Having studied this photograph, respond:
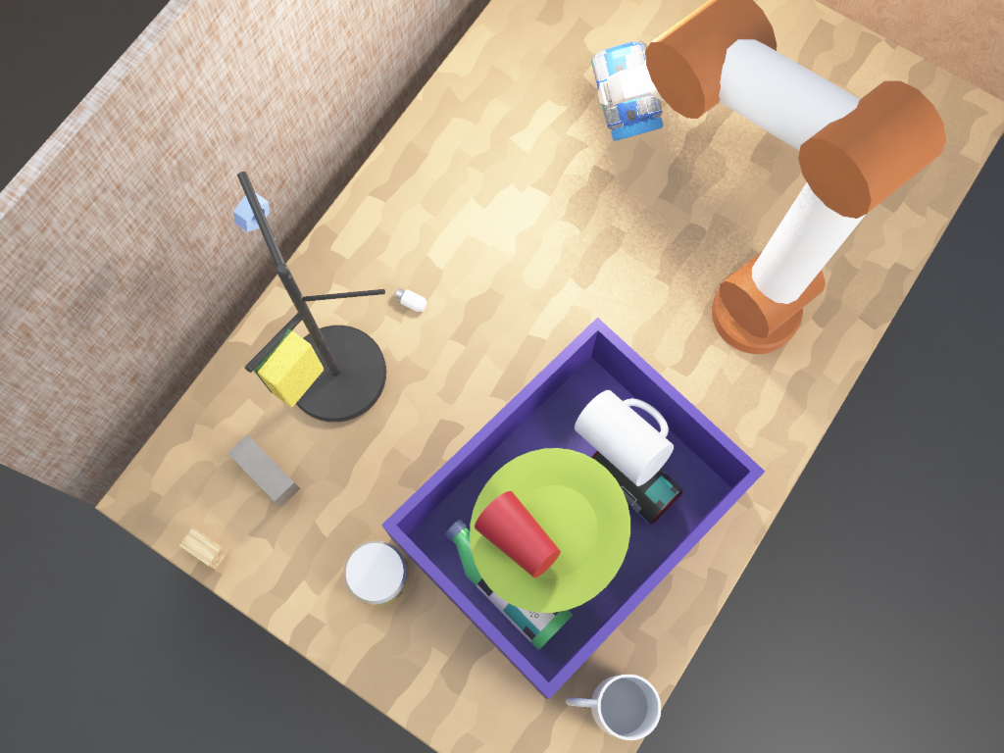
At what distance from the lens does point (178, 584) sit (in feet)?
6.725

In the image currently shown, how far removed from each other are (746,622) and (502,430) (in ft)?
2.825

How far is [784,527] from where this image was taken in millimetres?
2081

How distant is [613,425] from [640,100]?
0.434 metres

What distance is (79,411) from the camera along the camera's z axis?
142.6cm

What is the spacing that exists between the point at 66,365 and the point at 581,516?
686 millimetres

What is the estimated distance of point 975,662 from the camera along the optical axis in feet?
6.580

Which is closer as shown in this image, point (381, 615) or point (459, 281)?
point (381, 615)

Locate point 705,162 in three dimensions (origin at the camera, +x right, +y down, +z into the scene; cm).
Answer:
(31.4, -33.1, 162.5)

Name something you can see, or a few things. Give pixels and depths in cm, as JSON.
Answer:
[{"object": "sponge", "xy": [289, 369], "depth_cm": 124.5}, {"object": "block", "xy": [203, 548], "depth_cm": 141.4}]

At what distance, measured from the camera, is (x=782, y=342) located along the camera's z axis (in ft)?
4.943

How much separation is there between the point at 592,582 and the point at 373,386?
427 millimetres

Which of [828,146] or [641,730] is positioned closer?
[828,146]

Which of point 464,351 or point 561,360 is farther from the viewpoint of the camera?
point 464,351

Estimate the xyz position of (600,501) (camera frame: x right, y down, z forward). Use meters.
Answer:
(0.128, 0.162, 1.368)

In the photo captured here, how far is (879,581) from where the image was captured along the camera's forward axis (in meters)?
2.049

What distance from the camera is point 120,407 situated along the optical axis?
1521mm

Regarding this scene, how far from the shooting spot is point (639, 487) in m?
1.411
